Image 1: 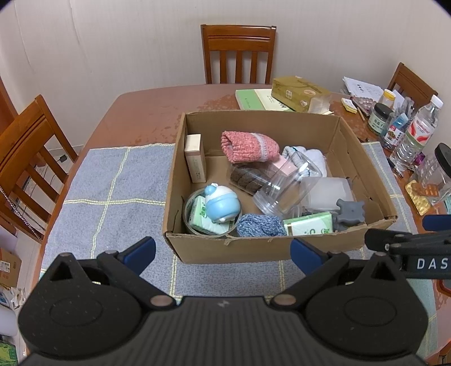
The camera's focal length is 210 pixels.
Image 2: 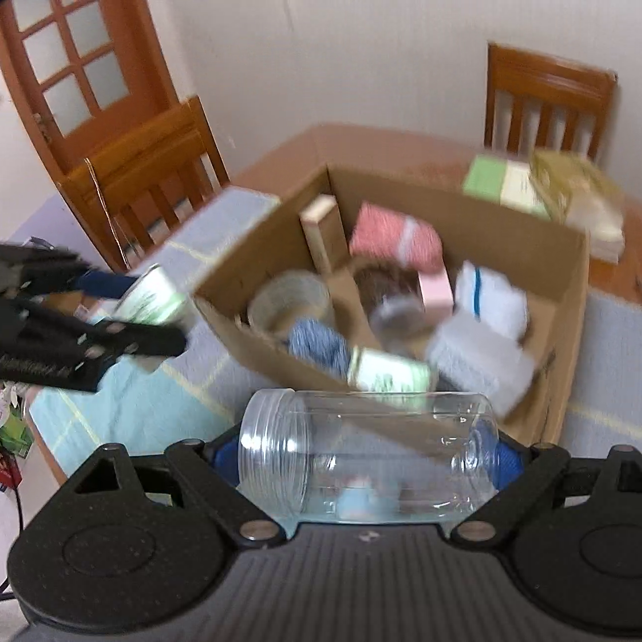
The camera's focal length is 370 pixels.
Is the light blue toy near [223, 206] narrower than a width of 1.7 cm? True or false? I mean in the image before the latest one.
false
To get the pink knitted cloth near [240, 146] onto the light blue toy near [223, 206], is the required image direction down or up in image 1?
down
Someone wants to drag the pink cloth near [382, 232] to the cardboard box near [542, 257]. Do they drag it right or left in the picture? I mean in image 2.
right
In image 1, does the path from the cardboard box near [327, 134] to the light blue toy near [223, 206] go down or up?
down
